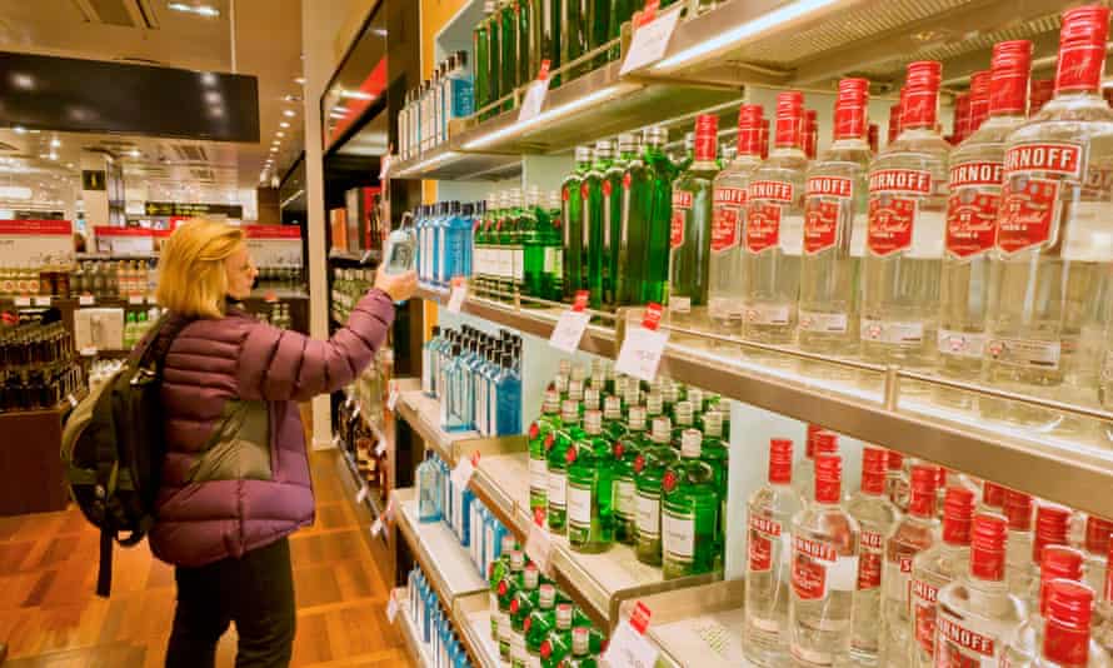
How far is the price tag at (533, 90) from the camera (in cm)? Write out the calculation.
Opposite edges: (546, 59), (525, 121)
Real size ≈ 13.5 cm
Apparent size = √((546 - 525)² + (121 - 59)²) = 65 px
Focal length ≈ 730 px
Depth = focal length × real size / apparent size = 730 × 13.5 / 65 = 151.6 cm
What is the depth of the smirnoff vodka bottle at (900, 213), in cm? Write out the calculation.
Opposite edges: (917, 60), (892, 365)
Real size ≈ 34.0 cm
Apparent size = √((917 - 892)² + (365 - 60)²) = 306 px
Depth = focal length × real size / apparent size = 730 × 34.0 / 306 = 81.1 cm
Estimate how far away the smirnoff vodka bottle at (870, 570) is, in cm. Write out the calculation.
Opposite edges: (871, 446), (874, 667)
Real size ≈ 29.6 cm
Apparent size = √((874 - 871)² + (667 - 446)²) = 221 px
Depth = focal length × real size / apparent size = 730 × 29.6 / 221 = 97.8 cm
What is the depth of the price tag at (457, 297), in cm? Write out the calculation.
Opposite edges: (461, 276), (455, 312)
Real size ≈ 10.2 cm
Apparent size = √((461 - 455)² + (312 - 276)²) = 36 px
Depth = focal length × real size / apparent size = 730 × 10.2 / 36 = 206.8 cm
